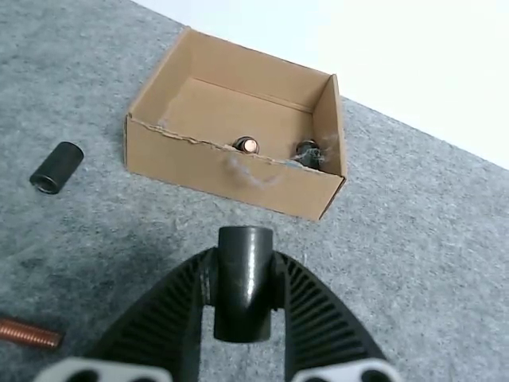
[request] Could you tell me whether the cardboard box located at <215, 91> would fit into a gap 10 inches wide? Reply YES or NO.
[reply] YES
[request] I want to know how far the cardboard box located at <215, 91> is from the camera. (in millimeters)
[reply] About 361 millimeters from the camera.
